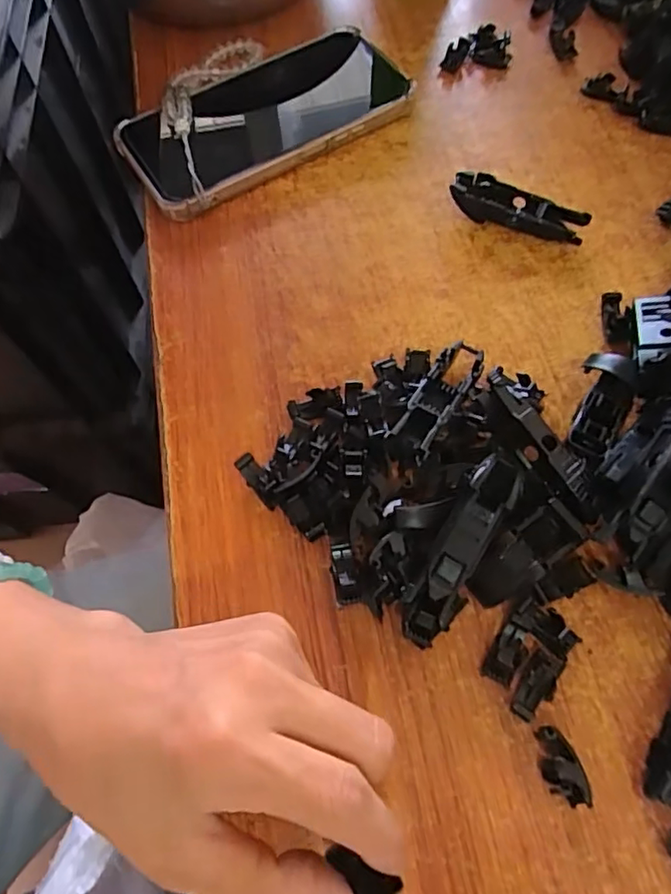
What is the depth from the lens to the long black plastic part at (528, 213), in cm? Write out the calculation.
Edges: (449, 186), (581, 239)
Actual span across the line of sight: about 7.5 cm
Span in pixels = sqrt((581 - 449)^2 + (239 - 186)^2) = 142 px
Focal length: about 590 px
Depth = focal length * actual span / span in pixels = 590 * 7.5 / 142 = 31.2 cm
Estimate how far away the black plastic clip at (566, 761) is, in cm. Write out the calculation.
Edges: (546, 725), (588, 808)
Actual span across the line of sight: about 3.3 cm
Span in pixels = sqrt((588 - 546)^2 + (808 - 725)^2) = 93 px
Depth = focal length * actual span / span in pixels = 590 * 3.3 / 93 = 20.9 cm
